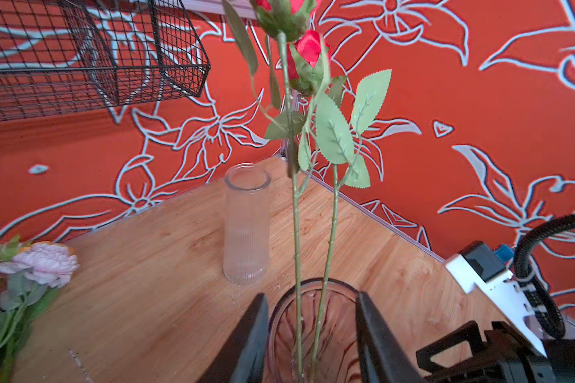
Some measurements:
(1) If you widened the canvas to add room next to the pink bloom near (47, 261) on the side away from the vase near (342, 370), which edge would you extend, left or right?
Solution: left
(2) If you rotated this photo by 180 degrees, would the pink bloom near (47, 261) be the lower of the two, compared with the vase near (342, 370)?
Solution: yes
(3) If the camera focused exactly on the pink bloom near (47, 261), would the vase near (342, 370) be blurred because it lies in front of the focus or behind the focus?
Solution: in front of the focus
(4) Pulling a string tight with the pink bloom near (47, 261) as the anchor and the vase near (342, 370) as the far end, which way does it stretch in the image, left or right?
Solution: right
